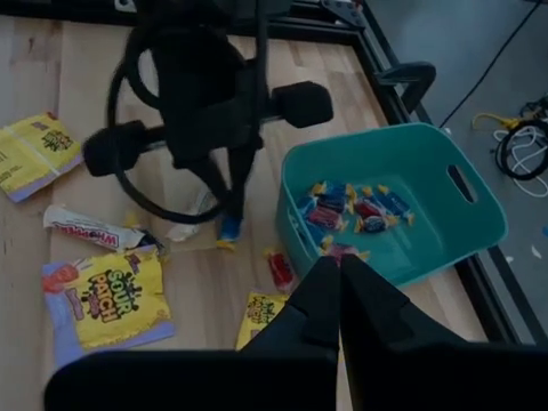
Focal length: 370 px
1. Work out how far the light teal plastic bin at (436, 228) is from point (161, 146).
Roughly 29.8 cm
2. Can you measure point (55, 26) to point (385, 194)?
Roughly 42.1 cm
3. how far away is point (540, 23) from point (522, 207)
Roughly 206.5 cm
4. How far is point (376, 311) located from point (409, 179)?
Roughly 38.9 cm
